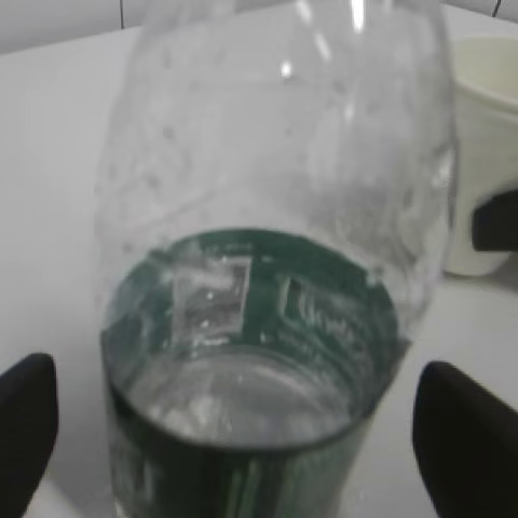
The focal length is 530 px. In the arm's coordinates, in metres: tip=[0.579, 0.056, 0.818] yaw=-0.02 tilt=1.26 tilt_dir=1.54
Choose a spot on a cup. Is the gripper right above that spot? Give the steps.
Cup: pixel (516, 83)
Spot straight below the gripper: (229, 502)
Offset right in the picture: about 0.125 m
Offset up in the picture: about 0.164 m
Picture right, in the arm's axes = (cos(yaw), sin(yaw)) = (cos(-0.02), sin(-0.02)) = (1.000, -0.020)
Picture up, in the arm's axes = (-sin(yaw), cos(yaw)) = (0.020, 1.000)
Move = offset right * picture right + offset up * picture up = 0.125 * (1.000, -0.020) + 0.164 * (0.020, 1.000) = (0.128, 0.162) m
Goal = tip + move = (0.579, 0.056) + (0.128, 0.162) = (0.707, 0.218) m
Distance to move = sqrt(0.128^2 + 0.162^2) = 0.206 m
Lined up (within 0.02 m)? 0.206 >= 0.02, so no
